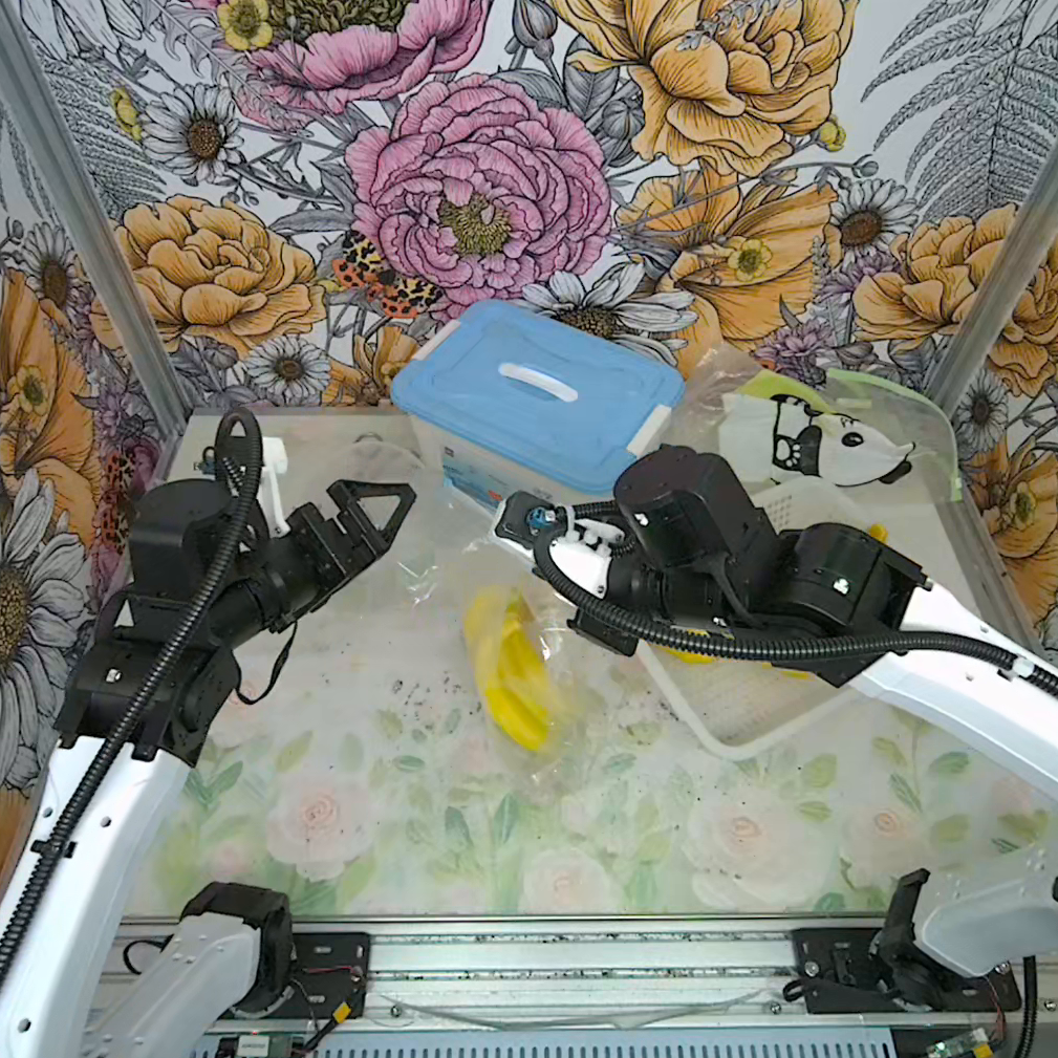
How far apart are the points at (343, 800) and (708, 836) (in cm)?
39.2
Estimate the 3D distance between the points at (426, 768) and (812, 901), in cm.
42.2
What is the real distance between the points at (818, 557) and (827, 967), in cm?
52.2
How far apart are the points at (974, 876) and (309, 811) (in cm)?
62.9
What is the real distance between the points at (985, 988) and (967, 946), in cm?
20.7
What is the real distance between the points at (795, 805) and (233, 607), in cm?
64.1
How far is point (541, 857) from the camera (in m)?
0.831
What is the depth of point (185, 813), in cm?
86.3
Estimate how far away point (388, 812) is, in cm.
85.9
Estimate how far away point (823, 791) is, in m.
0.872
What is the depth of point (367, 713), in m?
0.923
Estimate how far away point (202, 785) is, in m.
0.873
